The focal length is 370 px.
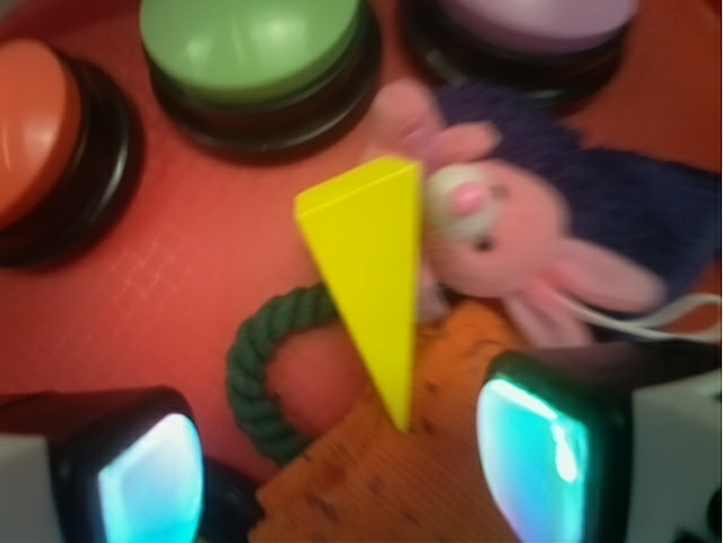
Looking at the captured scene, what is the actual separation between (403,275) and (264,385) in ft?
0.219

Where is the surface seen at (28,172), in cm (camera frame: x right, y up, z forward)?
(-9.3, 3.1, 10.2)

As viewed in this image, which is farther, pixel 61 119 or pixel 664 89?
pixel 664 89

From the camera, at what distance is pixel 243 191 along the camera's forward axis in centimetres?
13.1

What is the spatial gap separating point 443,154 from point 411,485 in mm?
79

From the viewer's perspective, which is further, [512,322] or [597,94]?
[597,94]

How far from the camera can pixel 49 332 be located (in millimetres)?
127

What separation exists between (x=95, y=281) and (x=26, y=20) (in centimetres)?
13.0

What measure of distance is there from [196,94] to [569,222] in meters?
0.119

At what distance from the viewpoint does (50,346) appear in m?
0.126

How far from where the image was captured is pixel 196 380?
0.402 feet

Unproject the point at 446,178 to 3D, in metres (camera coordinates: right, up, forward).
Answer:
(0.024, 0.023, 0.086)

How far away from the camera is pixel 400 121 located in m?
0.093

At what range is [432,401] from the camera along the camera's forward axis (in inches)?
3.90

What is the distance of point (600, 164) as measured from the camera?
10.9 centimetres

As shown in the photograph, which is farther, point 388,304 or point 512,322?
point 512,322

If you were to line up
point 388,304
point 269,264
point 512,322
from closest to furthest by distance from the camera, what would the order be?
point 388,304 → point 512,322 → point 269,264

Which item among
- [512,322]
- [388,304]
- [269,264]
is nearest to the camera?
[388,304]

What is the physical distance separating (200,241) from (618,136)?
0.512 feet

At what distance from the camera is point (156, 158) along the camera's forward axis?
0.135 meters

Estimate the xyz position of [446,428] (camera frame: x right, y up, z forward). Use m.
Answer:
(0.027, -0.039, 0.096)

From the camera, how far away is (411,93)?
0.092 m

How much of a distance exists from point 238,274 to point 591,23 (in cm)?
13.6
